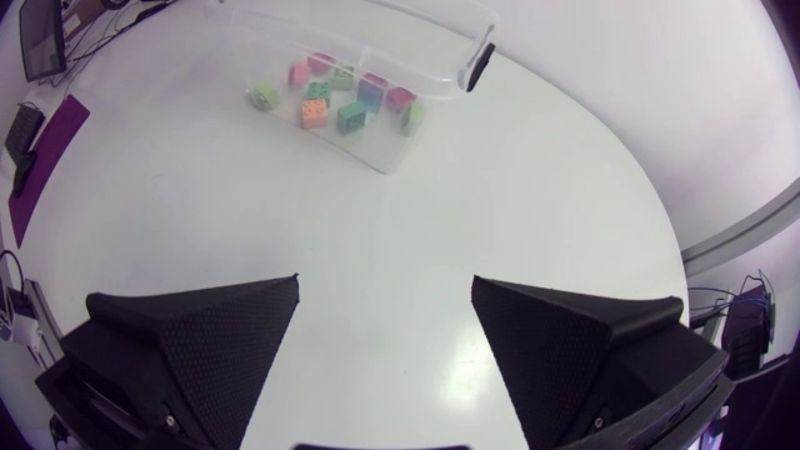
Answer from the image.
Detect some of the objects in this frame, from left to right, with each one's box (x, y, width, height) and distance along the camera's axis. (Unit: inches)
clear plastic container: [206, 0, 292, 174]; 8.4 in
green block: [250, 80, 30, 31]; 12.5 in
pink block: [289, 61, 21, 25]; 9.8 in
orange block: [301, 99, 27, 30]; 11.7 in
green block: [306, 82, 25, 24]; 10.2 in
pink block: [308, 52, 27, 23]; 8.6 in
green block: [330, 66, 25, 24]; 8.9 in
green block: [338, 102, 28, 33]; 10.8 in
blue block: [358, 80, 26, 32]; 9.1 in
pink block: [386, 88, 30, 24]; 8.7 in
green block: [401, 101, 23, 34]; 9.1 in

